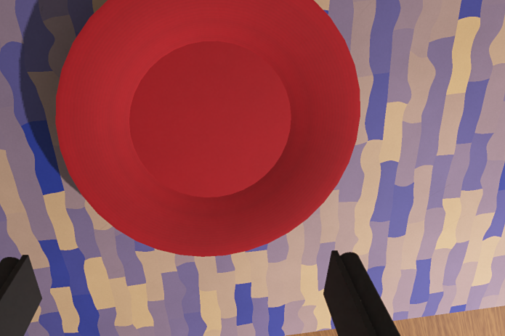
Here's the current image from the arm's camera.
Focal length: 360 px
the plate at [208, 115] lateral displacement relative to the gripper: Right: 1 cm
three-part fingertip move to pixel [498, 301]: Right: 25 cm, then down: 15 cm, then forward: 11 cm
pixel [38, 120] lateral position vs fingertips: Left: 9 cm
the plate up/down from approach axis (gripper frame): Up: 2 cm
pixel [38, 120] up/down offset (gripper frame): Up: 2 cm
